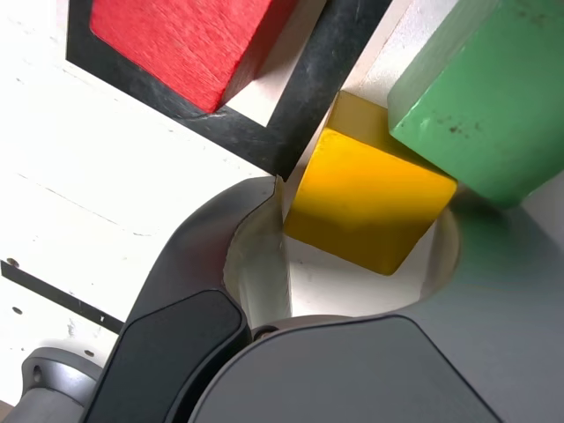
Input: closer one? the point at 413,59 / the green cube located at 480,89
Output: green cube located at 480,89
Input: How far away from the viewer does the yellow cube located at 366,197 sit, in centimetres? A rough figure will do.
Output: 10
Input: Pick the farther one: the point at 95,170 or the red cube located at 185,35.
Output: point at 95,170
Input: Let me know the depth of the point at 540,68. Report lengths in centimetres. A rough figure will do.
Output: 7
Input: Of the point at 219,226 and the point at 522,286, which one is farther from the camera?
Output: point at 219,226
Input: how far away is the yellow cube located at 366,197 from the red cube located at 185,35
Report lengths in centimetres. A rough figure will do.
Output: 6
